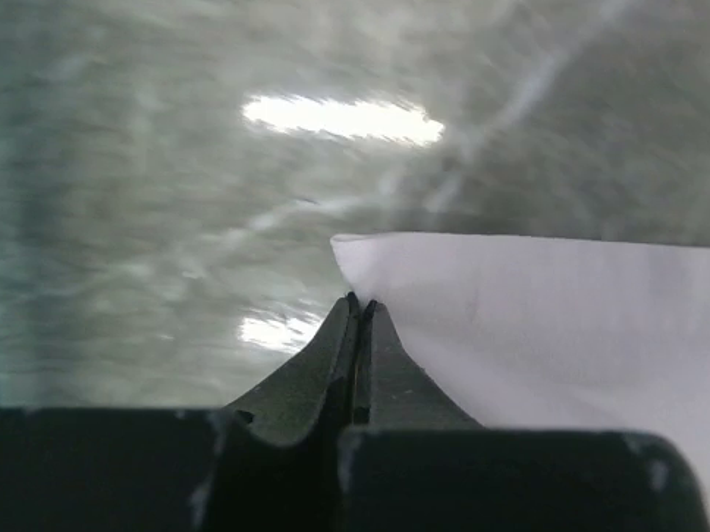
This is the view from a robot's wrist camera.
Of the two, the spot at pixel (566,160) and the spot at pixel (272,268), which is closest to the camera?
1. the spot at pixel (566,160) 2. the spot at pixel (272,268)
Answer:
1.
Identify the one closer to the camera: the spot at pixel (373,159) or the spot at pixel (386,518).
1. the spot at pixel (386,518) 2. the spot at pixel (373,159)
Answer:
1.
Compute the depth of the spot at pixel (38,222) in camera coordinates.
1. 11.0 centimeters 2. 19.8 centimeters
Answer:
2.
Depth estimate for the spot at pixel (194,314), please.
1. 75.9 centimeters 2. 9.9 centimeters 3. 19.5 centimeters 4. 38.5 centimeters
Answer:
3.
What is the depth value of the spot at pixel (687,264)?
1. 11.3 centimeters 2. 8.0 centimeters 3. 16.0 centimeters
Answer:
3.
